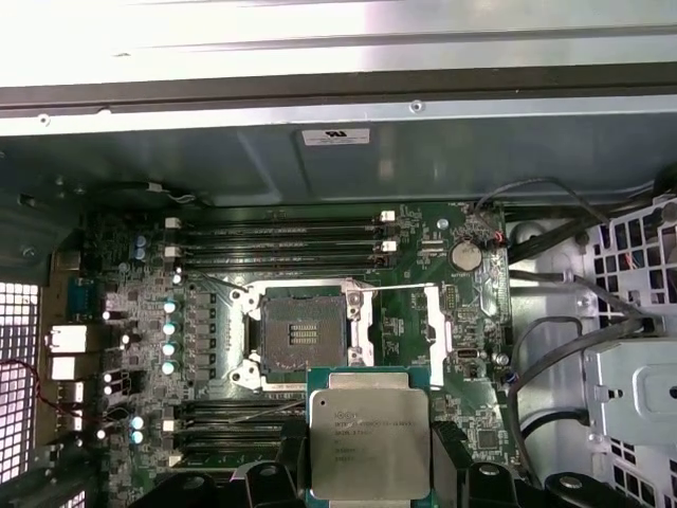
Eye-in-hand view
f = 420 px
### From where this photo was taken, how far away is the thin silver frame-shaped cpu cover at (x=433, y=323)?
Around 24.2 cm.

### I'm wondering how far the green circuit board at (x=476, y=307) is from the thin silver frame-shaped cpu cover at (x=433, y=323).
About 6.2 cm, straight-line.

### How far from the camera would you say the green circuit board at (x=476, y=307) is?
28.9 cm.

### distance from the surface at (x=18, y=339) to the surface at (x=57, y=277)?
Roughly 4.7 cm.

### Where along the depth axis is the surface at (x=275, y=144), counting from the camera?
I'd say 19.7 cm.

